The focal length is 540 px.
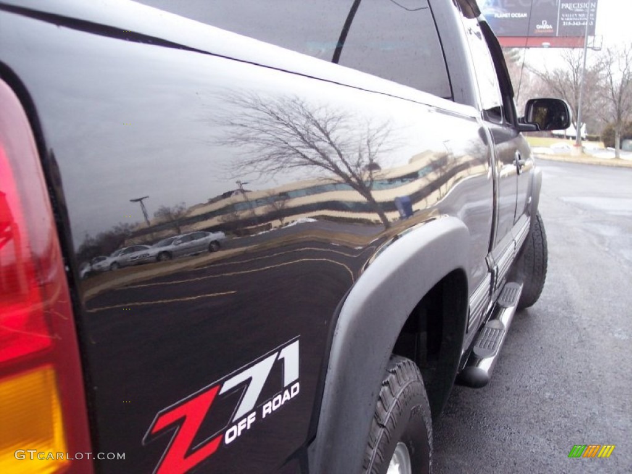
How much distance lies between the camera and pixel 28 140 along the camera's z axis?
622 millimetres

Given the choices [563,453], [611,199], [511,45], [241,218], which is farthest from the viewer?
[511,45]

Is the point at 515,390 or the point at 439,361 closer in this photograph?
the point at 439,361

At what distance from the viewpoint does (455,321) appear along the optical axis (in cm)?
194

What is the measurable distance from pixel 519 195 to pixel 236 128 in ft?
8.81

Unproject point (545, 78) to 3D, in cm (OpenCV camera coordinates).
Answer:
(1047, -721, 2458)

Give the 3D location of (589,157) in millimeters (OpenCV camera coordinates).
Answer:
(14529, -4210, 28641)

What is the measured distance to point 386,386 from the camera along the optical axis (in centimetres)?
144

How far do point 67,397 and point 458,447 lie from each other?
2399mm

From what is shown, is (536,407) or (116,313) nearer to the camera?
(116,313)

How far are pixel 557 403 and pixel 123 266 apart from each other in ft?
9.81

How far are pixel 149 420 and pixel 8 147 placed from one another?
1.31 feet

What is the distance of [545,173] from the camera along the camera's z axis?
20.0m

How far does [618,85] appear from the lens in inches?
1019

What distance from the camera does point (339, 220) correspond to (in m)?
1.13

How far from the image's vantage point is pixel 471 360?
246 cm

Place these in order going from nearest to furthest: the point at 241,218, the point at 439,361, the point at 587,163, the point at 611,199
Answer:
the point at 241,218 < the point at 439,361 < the point at 611,199 < the point at 587,163

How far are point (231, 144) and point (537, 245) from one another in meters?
4.00

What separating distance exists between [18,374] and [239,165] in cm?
46

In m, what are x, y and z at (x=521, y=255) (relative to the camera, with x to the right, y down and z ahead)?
(1.56, 0.14, 4.08)

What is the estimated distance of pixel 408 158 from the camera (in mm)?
1452

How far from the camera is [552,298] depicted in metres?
5.05

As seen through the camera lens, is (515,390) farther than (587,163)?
No
